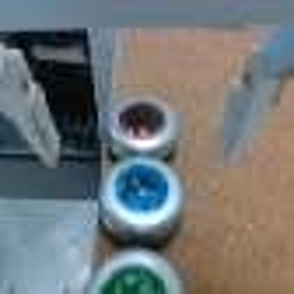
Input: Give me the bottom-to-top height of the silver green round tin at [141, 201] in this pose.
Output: Its top is 44 mm up.
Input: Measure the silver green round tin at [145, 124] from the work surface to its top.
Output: Its top is 42 mm up.
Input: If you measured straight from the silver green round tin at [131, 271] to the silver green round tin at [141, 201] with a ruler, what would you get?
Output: About 55 mm apart.
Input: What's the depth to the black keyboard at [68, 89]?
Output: Estimated at 1761 mm.
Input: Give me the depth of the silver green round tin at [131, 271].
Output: Its depth is about 248 mm.
